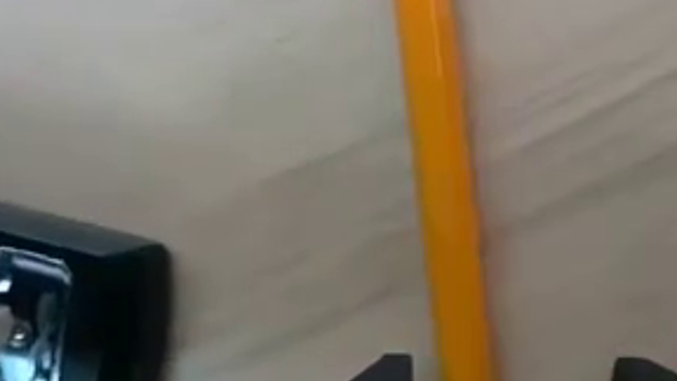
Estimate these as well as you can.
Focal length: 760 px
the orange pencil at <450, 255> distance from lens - 102 millimetres
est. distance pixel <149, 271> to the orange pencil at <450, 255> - 43 millimetres
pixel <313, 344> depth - 110 millimetres
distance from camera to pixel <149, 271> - 113 millimetres
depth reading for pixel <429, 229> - 102 millimetres
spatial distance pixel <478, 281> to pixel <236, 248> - 35 millimetres
